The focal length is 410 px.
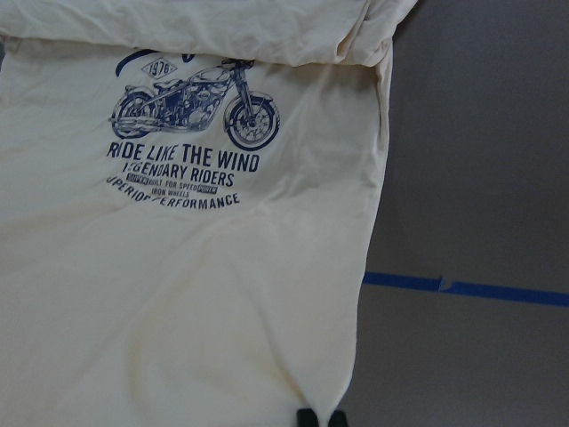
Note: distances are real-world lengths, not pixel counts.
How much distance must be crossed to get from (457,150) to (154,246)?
27.3 cm

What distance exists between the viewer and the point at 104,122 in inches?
15.98

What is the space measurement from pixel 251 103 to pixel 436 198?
0.184 m

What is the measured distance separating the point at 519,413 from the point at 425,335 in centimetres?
8.7

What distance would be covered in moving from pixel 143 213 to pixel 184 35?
0.175 m

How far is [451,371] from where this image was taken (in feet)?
1.063

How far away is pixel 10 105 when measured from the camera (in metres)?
0.431

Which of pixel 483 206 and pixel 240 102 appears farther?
pixel 240 102

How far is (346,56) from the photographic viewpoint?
14.36 inches

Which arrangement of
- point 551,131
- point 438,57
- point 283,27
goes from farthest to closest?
point 283,27, point 438,57, point 551,131

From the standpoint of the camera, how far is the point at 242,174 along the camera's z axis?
0.373 m

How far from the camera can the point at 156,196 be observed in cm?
38.1

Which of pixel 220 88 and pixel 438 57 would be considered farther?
pixel 220 88

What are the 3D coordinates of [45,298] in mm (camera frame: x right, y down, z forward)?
(-210, 76, 360)

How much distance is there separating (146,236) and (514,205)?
0.312 meters

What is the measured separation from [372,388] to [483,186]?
0.188 m

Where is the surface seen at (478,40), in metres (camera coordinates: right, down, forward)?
(0.165, -0.147, 0.351)

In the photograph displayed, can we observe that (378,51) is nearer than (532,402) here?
No

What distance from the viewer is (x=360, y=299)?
34.3cm

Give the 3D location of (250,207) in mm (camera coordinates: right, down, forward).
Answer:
(-31, -4, 359)

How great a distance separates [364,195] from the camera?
0.347m

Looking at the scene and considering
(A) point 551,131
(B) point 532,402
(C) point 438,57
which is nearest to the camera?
(B) point 532,402

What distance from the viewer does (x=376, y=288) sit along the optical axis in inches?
13.47
